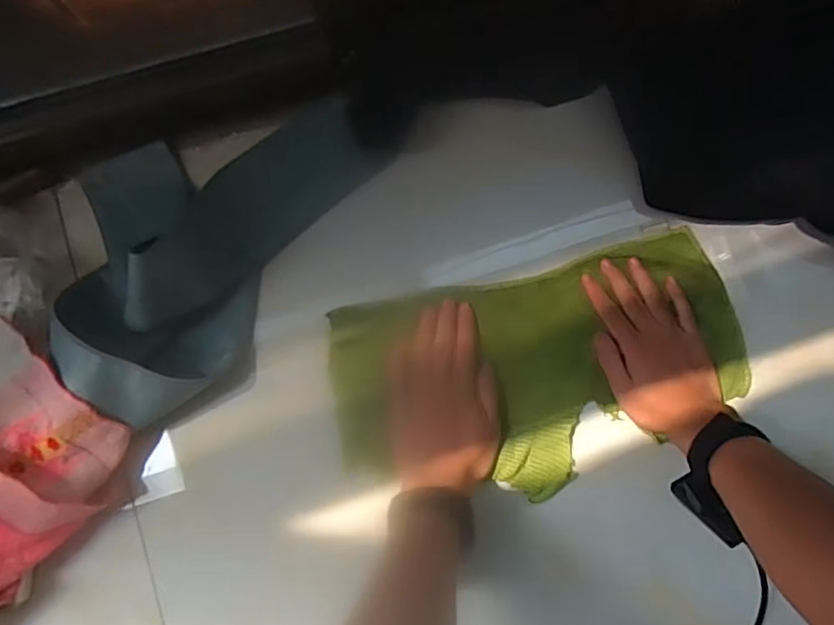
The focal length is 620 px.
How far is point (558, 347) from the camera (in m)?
0.565
